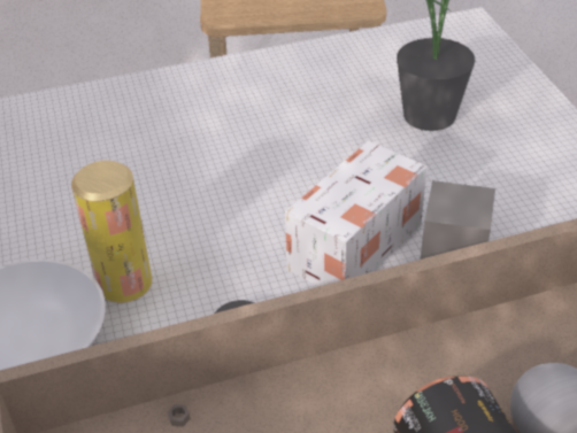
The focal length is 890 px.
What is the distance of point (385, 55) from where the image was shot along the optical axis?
1.13m

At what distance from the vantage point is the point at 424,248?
837mm

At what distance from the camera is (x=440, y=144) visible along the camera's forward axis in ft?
3.26

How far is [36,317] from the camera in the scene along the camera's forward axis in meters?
0.81

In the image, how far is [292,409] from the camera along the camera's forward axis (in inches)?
28.70

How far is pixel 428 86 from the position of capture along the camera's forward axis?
963mm

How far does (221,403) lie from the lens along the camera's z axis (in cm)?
73.5

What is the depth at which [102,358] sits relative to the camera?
27.03 inches

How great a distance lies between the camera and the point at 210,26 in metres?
2.09

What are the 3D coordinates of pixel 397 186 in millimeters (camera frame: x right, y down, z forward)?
(99, -27, 825)
